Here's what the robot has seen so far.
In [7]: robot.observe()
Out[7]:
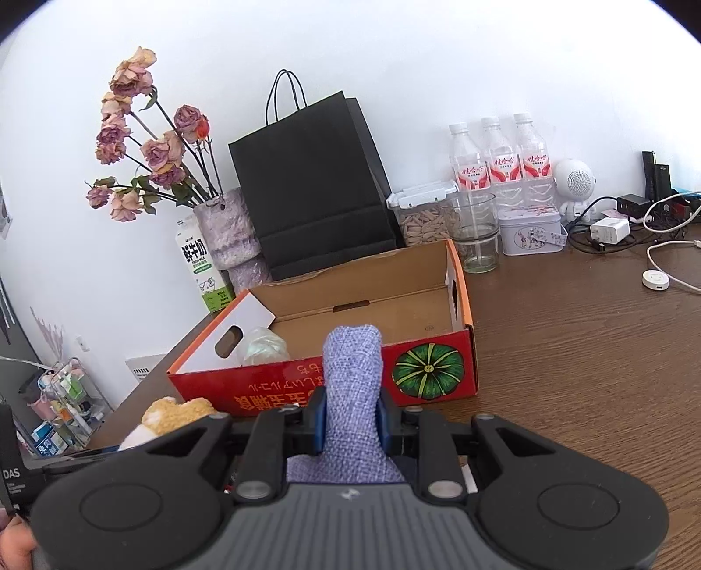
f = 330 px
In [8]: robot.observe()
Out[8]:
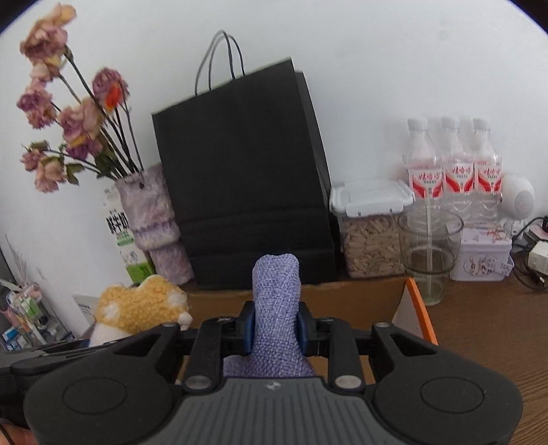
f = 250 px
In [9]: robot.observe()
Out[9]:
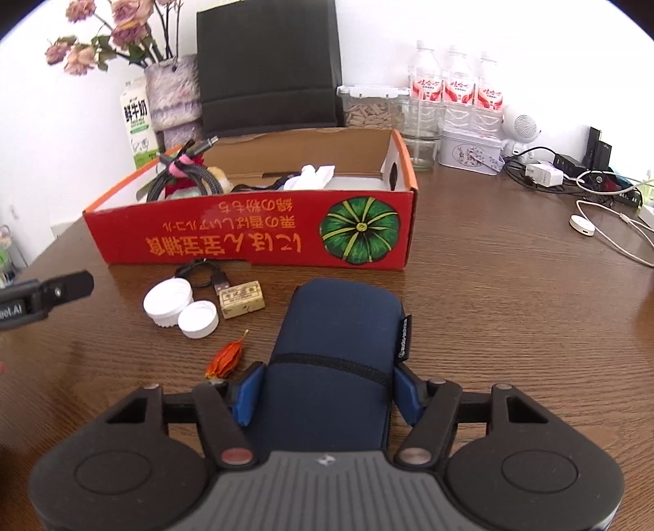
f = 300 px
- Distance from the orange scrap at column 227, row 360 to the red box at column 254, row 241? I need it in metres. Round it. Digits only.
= 0.10
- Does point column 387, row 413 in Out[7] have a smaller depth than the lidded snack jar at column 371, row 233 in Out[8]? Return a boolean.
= true
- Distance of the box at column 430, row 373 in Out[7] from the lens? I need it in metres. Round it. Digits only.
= 0.25
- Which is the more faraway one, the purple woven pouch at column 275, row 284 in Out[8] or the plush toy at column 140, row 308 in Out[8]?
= plush toy
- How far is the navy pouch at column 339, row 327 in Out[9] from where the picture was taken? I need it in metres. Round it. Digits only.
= 0.13
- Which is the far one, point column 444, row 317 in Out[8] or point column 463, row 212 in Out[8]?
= point column 463, row 212 in Out[8]
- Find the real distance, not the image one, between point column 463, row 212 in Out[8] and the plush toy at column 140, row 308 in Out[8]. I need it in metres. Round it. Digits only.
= 0.46
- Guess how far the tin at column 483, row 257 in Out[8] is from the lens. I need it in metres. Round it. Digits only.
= 0.27
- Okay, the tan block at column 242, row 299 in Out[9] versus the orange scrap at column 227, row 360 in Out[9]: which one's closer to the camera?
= orange scrap
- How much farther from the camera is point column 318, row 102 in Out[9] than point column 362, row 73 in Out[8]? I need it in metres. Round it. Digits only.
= 0.11
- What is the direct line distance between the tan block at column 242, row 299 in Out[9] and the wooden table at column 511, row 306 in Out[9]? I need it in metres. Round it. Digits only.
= 0.20
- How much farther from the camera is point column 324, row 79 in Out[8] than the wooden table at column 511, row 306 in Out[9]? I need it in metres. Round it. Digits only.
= 0.14
